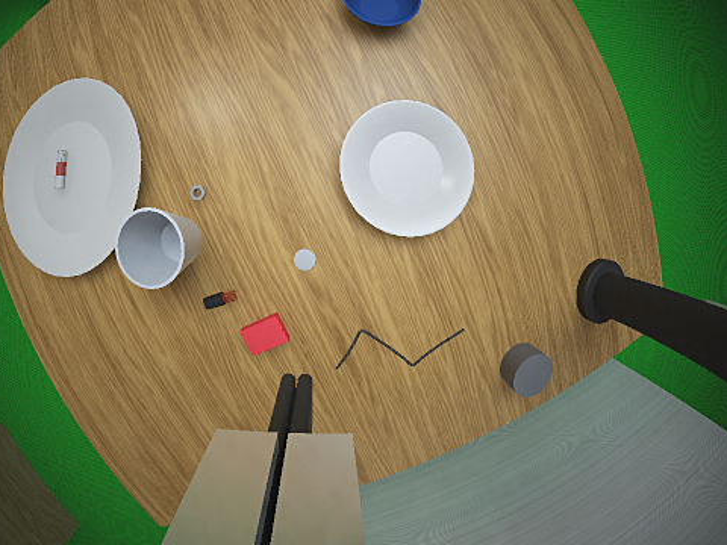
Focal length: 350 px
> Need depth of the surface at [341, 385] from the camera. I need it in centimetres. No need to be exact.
41 cm
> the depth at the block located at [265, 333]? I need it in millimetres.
373 mm
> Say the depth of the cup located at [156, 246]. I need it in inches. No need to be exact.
14 in
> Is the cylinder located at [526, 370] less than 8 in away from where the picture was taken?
no
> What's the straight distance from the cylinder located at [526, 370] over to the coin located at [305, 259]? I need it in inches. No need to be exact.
12 in
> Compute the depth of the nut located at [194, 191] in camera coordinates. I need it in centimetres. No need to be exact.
35 cm
